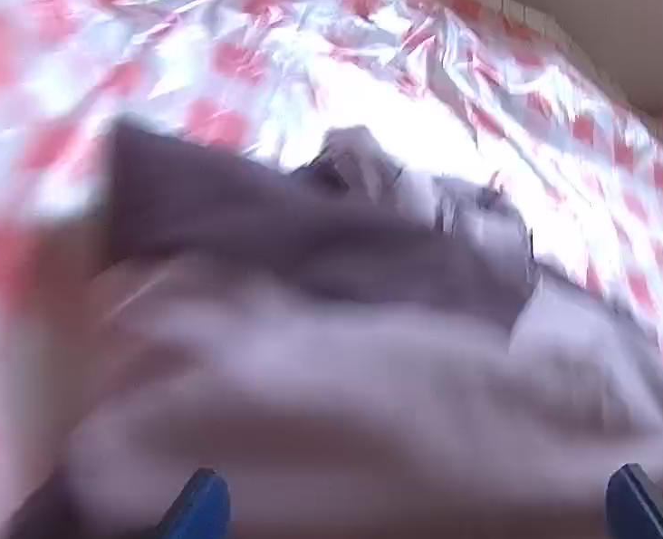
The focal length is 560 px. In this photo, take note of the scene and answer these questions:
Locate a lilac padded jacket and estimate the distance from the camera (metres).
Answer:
(398, 413), 0.236 metres

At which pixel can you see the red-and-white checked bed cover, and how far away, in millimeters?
(326, 24), 637 millimeters

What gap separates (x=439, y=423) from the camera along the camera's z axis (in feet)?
0.789

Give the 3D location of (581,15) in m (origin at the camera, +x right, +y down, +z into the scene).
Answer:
(0.518, -0.573, 1.044)

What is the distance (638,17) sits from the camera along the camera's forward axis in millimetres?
1032

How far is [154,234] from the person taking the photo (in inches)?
10.70

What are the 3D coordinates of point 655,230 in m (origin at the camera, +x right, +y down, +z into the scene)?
(0.512, -0.074, 0.783)

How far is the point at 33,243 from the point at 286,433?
18.9 centimetres

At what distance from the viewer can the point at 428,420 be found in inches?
9.40

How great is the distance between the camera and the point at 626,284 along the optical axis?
613 mm

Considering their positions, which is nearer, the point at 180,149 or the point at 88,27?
the point at 180,149

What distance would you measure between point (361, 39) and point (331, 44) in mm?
57

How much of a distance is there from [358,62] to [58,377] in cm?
51.3

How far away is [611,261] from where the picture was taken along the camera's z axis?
2.069 ft

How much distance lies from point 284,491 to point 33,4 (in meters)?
0.394

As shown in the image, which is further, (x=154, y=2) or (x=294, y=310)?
(x=154, y=2)

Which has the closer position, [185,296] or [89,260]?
[185,296]

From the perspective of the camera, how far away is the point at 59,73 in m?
0.372

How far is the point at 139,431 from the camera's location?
203 millimetres
